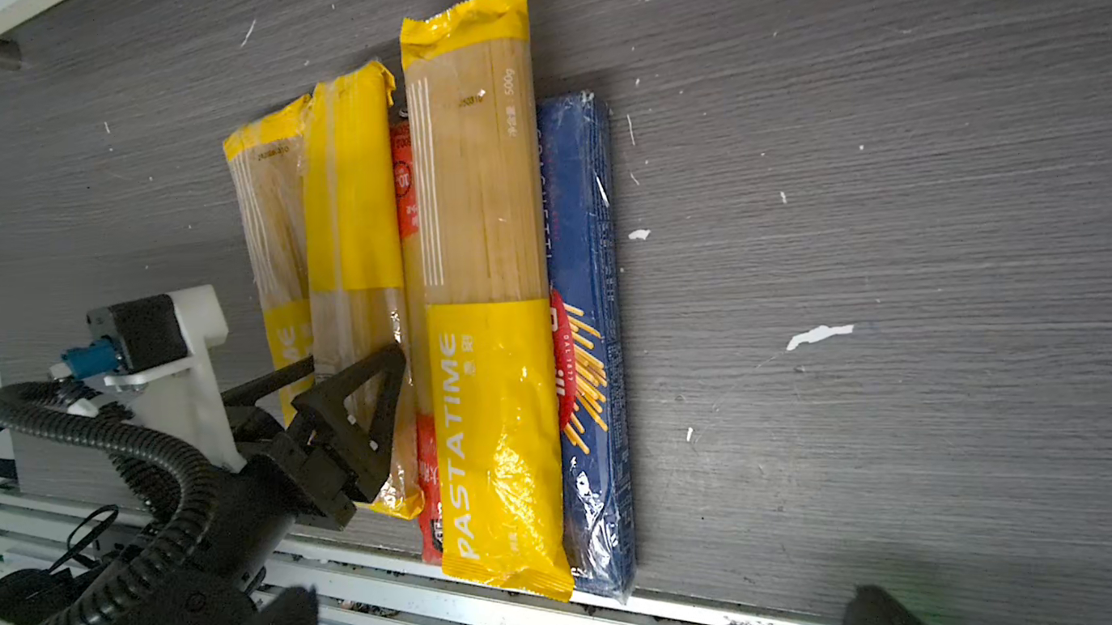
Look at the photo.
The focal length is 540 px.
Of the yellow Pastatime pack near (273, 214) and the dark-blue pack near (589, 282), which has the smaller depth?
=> That would be the dark-blue pack.
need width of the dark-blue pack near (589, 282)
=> Maybe 3.8cm.
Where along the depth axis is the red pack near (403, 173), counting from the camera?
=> I'd say 35.1cm.
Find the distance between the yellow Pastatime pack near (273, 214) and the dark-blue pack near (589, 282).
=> Somewhere around 25.0cm.
